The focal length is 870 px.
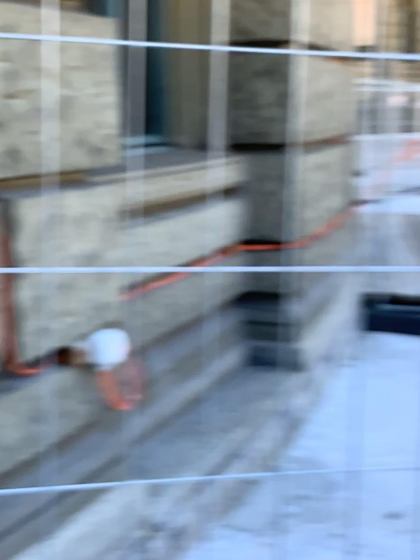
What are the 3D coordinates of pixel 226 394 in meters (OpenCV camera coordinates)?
(0.07, 0.53, 4.03)

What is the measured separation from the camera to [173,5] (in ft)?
13.8

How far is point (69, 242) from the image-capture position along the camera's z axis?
2562 millimetres

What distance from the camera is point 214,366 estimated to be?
4.15 meters

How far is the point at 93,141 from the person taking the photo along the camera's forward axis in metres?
2.61

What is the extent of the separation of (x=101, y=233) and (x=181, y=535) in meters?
1.13

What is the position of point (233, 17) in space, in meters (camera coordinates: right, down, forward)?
(0.12, -1.33, 4.32)

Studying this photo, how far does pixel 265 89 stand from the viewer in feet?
14.8

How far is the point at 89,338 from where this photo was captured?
8.83ft

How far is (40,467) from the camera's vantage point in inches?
99.7

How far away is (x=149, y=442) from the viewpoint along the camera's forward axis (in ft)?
11.0

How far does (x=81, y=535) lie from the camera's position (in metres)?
2.63

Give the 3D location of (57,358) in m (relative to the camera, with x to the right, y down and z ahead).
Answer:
(-0.45, 0.23, 2.57)
